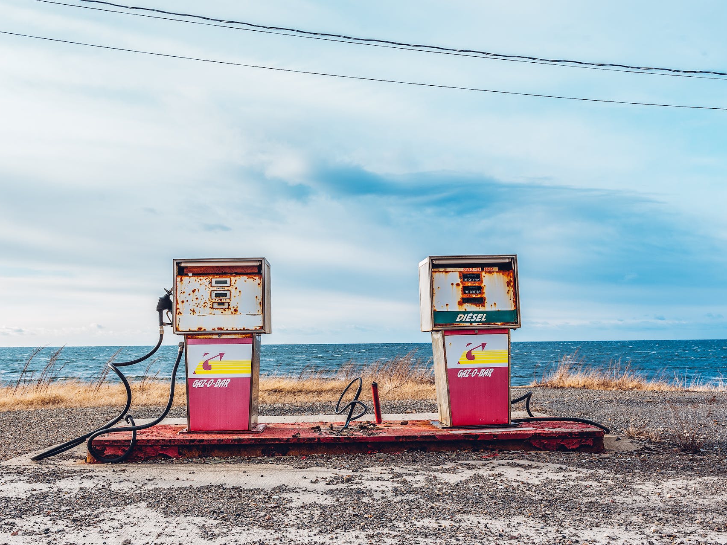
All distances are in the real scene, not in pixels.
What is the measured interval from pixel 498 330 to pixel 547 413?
3.32 m

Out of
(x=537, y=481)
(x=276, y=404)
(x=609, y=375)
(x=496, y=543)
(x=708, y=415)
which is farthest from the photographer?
(x=609, y=375)

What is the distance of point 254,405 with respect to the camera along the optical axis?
6.62 m

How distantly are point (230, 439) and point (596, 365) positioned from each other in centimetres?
4148

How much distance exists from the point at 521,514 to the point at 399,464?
5.56 ft

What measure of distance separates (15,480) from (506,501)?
14.3 ft

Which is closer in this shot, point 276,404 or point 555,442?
point 555,442

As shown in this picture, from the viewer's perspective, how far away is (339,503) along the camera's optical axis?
4422 mm

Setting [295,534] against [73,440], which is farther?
[73,440]

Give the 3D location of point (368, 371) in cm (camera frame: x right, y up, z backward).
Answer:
(14, -293, -1684)

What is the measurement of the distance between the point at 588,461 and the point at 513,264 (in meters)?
2.24

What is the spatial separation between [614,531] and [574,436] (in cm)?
249

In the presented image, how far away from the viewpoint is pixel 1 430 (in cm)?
832

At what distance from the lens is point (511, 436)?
6.22 metres

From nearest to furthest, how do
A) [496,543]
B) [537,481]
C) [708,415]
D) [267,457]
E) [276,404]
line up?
[496,543] < [537,481] < [267,457] < [708,415] < [276,404]

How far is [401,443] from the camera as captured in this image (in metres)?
6.15

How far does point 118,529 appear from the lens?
391 centimetres

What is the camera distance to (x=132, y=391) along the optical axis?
13808 millimetres

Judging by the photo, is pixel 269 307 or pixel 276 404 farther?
pixel 276 404

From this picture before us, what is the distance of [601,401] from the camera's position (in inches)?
449

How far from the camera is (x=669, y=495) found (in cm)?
467

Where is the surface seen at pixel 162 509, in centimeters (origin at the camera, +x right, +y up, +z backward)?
(-154, -182, -434)

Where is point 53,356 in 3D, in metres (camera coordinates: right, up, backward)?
(-7.71, -2.10, -13.97)
